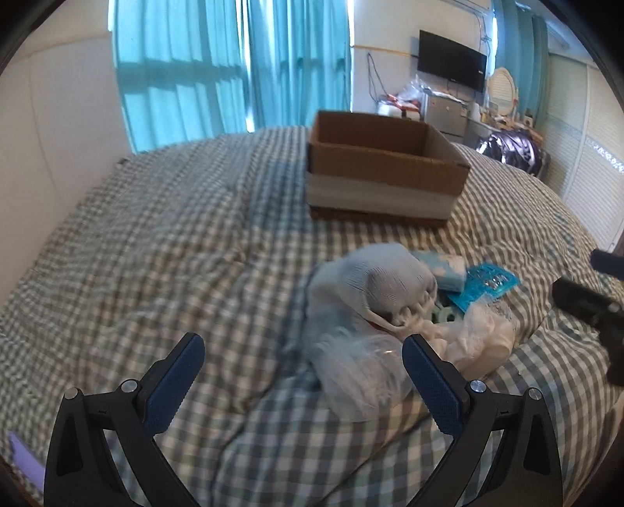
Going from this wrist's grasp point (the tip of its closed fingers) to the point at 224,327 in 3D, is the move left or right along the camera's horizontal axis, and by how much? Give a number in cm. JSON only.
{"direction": "left", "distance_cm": 7.2}

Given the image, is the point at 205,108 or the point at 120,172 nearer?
the point at 120,172

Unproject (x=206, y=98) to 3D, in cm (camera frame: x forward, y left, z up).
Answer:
(102.9, 54.3, 94.8)

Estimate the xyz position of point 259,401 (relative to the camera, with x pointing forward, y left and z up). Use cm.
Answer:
(17.2, 3.5, -10.9)

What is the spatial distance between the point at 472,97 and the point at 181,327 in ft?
8.748

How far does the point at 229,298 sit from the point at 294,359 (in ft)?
0.296

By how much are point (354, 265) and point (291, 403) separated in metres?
0.111

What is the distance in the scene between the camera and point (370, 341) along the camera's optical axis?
0.145m

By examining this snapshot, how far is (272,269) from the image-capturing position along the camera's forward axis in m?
0.275

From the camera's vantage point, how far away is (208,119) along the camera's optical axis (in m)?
1.118

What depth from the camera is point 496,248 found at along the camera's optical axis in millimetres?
278

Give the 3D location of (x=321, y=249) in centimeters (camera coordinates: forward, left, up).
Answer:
(29.5, -2.4, 2.1)

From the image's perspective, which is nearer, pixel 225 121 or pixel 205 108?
pixel 205 108

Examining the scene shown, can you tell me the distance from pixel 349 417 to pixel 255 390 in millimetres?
81

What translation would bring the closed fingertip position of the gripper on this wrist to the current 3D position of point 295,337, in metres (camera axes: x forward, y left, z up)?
(0.090, 0.006, -0.031)

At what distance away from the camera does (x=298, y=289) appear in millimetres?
256

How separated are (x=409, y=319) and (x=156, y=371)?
151mm

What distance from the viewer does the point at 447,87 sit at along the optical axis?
4.595 ft

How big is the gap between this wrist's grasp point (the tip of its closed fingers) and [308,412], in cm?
7.0

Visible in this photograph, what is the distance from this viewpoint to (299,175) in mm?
404

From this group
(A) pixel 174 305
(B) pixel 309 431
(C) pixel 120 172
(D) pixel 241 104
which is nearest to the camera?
(B) pixel 309 431

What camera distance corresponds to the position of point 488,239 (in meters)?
0.302

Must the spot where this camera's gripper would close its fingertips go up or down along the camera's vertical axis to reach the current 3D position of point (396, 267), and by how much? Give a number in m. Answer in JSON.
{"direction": "up", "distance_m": 0.035}

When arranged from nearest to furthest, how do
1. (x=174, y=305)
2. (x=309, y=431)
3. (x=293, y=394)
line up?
(x=309, y=431) → (x=293, y=394) → (x=174, y=305)

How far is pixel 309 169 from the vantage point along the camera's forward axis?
27.3cm

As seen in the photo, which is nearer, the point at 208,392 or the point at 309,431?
the point at 309,431

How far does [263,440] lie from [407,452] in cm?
10.5
